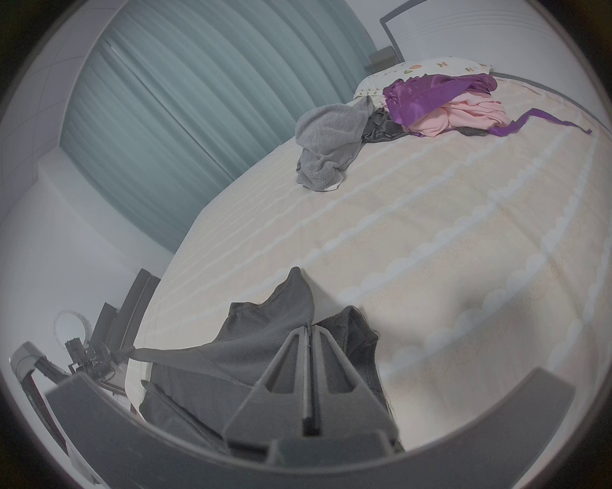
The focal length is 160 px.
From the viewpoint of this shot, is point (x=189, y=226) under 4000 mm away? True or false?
True
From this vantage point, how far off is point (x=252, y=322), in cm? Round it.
19 cm
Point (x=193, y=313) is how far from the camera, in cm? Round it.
32 cm
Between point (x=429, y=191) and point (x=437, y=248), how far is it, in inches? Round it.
3 in
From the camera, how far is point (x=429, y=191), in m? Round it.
0.18 m
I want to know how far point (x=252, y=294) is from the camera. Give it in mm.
248 mm
